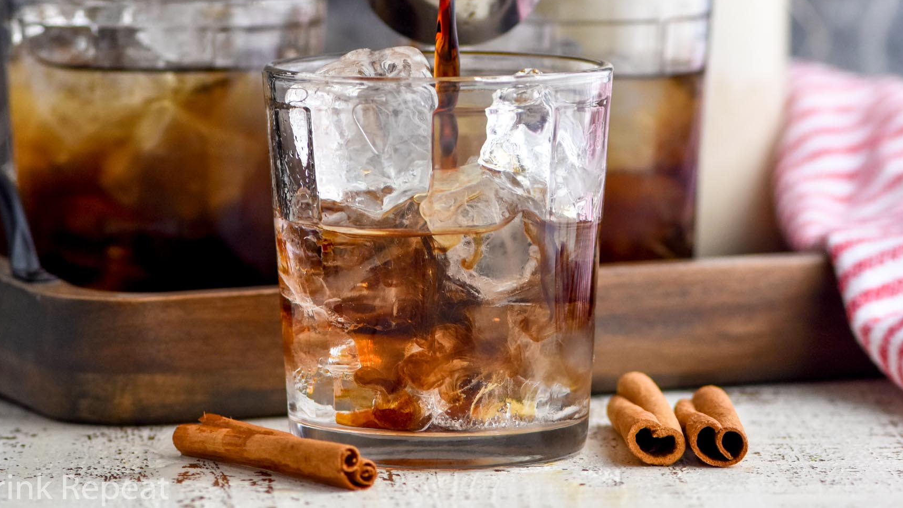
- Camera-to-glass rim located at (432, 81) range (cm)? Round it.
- Its depth is about 41 cm.
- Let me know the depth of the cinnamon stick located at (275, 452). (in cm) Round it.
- 43 cm or so.
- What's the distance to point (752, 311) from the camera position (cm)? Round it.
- Roughly 50 cm.
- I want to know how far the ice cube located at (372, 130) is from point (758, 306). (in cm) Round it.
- It comes to 15 cm.
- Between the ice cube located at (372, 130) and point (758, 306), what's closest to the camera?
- the ice cube located at (372, 130)
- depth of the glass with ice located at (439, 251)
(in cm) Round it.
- Estimated at 41 cm.
